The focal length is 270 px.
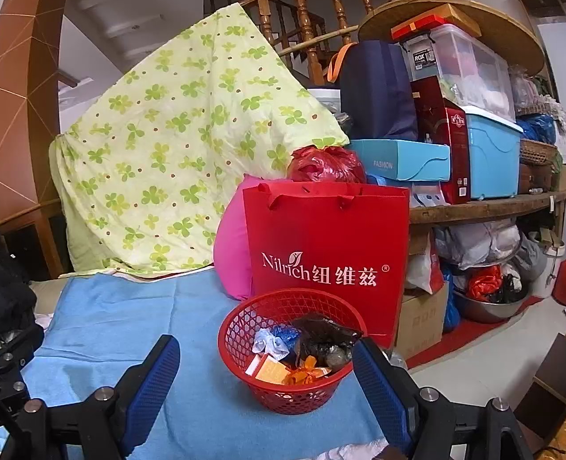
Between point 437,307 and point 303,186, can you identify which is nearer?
point 303,186

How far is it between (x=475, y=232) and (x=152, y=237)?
1.460m

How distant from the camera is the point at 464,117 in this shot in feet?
2.284

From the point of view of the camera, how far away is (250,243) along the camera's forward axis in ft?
2.023

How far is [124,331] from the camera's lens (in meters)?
0.649

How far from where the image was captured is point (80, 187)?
3.578ft

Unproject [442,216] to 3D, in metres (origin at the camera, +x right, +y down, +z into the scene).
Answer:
(0.483, -0.055, 0.724)

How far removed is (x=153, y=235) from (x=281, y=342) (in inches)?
38.15

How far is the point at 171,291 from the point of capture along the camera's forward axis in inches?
34.70

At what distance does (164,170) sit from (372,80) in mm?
1007

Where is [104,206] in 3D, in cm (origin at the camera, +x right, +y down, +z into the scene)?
(-87.4, -14.3, 114.2)

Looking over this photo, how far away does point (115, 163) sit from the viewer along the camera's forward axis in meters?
1.160

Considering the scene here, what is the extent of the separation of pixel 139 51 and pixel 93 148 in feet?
10.718

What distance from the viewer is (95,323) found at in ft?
2.273

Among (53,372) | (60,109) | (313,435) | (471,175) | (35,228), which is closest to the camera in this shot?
(313,435)

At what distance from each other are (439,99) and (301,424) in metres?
0.922

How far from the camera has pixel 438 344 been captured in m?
1.011

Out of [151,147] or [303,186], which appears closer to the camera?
[303,186]

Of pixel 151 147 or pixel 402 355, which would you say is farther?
pixel 151 147

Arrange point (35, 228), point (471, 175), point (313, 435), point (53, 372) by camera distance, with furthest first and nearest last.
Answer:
point (35, 228) > point (471, 175) > point (53, 372) > point (313, 435)

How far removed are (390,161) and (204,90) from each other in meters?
1.008

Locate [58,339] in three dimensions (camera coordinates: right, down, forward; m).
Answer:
(-0.710, 0.323, 0.592)

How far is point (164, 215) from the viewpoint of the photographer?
1.234 m
